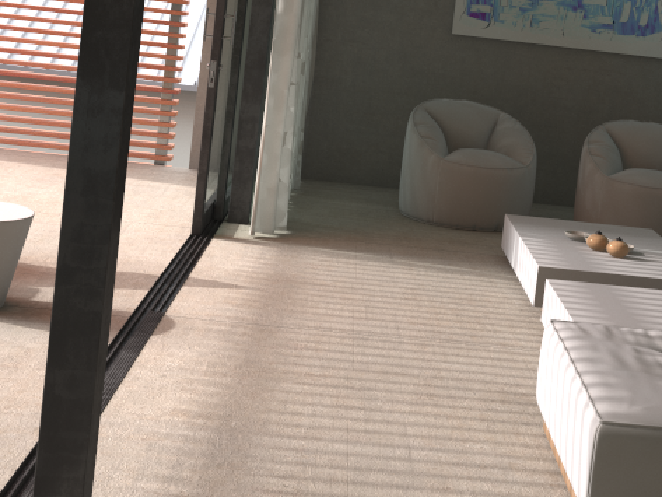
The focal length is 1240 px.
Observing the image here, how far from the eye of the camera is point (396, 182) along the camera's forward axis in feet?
31.3

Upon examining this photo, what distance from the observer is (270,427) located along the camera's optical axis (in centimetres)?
425

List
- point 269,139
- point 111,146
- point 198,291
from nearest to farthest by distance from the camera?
point 111,146
point 198,291
point 269,139

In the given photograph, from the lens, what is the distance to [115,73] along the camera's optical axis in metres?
3.04

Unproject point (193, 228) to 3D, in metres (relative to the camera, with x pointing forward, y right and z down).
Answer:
(7.10, -0.76, -0.12)

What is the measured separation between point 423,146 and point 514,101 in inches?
59.8

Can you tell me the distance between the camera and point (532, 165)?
27.1ft

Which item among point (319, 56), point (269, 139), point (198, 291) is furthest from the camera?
point (319, 56)

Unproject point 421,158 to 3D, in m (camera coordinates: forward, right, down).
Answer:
(8.17, 0.60, -0.59)

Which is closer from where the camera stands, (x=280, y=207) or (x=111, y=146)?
(x=111, y=146)

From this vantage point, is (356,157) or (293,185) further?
(356,157)

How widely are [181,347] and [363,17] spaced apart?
15.9 feet

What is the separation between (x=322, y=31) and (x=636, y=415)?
628 centimetres

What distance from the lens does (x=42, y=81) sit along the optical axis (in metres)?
12.6

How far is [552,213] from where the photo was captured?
9.15m

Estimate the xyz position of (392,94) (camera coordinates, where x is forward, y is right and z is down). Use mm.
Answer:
(9409, 463, -1168)

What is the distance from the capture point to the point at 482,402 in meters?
4.69

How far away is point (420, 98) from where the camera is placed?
9.41m

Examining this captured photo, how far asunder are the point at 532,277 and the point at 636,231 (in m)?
1.39

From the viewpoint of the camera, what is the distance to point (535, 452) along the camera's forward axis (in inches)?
166

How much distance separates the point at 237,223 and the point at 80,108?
178 inches

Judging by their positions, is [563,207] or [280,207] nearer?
[280,207]

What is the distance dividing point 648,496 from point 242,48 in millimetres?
4900
